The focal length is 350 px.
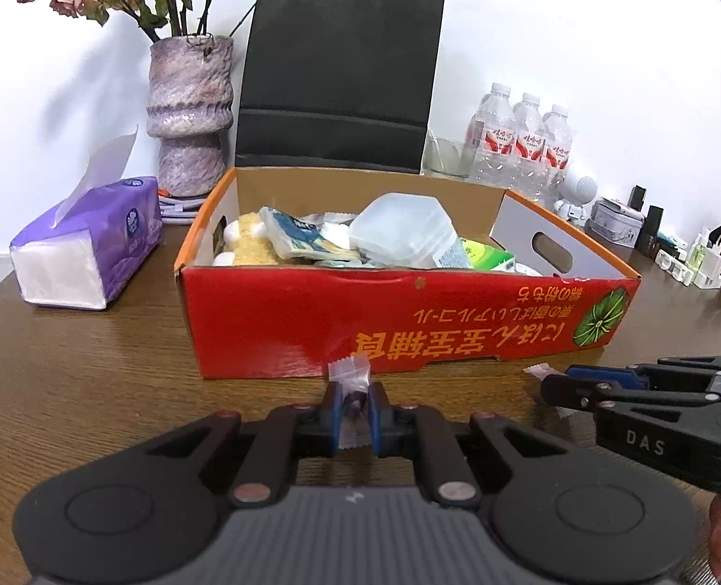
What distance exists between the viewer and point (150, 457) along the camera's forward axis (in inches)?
2.40

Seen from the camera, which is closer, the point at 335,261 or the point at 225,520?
the point at 225,520

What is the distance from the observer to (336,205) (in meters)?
0.38

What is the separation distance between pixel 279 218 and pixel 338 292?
0.07 metres

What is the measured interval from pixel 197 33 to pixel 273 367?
0.45 m

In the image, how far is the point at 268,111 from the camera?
412 millimetres

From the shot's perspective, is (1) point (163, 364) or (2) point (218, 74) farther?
(2) point (218, 74)

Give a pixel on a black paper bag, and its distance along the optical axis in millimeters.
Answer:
(340, 74), 399 millimeters

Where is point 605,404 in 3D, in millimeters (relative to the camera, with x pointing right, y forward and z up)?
(111, 123, -49)

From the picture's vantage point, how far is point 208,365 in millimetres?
176

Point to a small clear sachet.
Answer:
[349, 368]

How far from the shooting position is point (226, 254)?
200 mm

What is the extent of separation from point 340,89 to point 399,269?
35.7cm

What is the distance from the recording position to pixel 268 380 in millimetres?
191

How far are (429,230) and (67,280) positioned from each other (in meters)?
0.26

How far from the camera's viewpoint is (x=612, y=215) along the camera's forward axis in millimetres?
582

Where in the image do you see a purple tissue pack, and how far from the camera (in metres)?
[87, 243], 0.188 metres

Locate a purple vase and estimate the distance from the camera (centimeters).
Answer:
[189, 116], 39.1 centimeters

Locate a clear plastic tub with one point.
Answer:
[401,229]

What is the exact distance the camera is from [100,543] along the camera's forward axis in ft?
0.11

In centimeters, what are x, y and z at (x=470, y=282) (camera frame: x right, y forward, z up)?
(5.8, 17.9, 0.5)

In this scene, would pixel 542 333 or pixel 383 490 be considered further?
pixel 542 333
